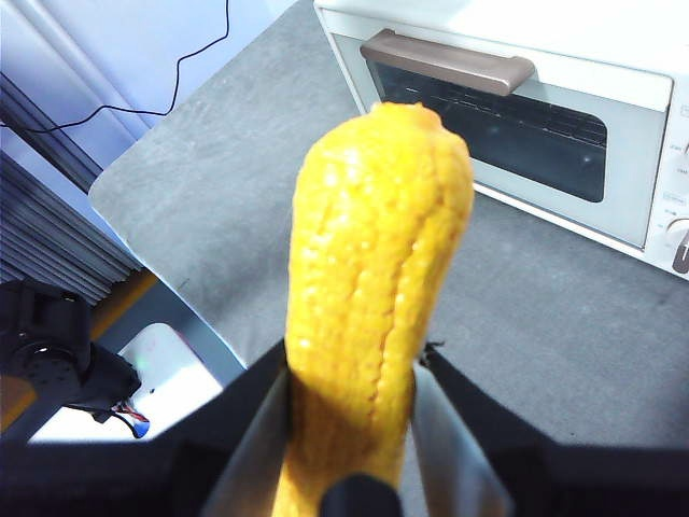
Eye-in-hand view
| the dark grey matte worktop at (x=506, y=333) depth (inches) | 16.3 |
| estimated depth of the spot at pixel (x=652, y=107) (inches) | 10.6 |
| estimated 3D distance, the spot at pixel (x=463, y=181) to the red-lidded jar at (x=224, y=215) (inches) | No red-lidded jar in this image |
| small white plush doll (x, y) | No small white plush doll in view |
